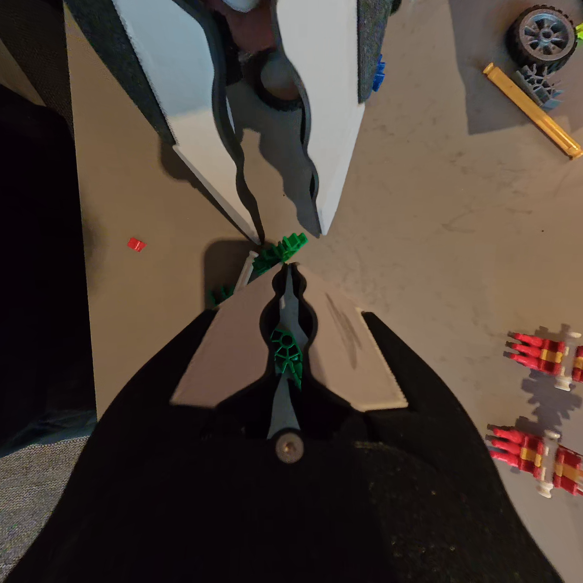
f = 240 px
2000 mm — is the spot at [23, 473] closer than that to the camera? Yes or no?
yes

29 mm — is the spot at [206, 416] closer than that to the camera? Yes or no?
no

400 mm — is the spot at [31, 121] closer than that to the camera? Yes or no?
yes

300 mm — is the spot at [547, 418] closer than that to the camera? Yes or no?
yes

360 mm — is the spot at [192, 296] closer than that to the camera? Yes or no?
yes

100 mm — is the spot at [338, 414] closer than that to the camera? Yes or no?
yes

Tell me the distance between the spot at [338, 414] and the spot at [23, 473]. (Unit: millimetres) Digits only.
1264

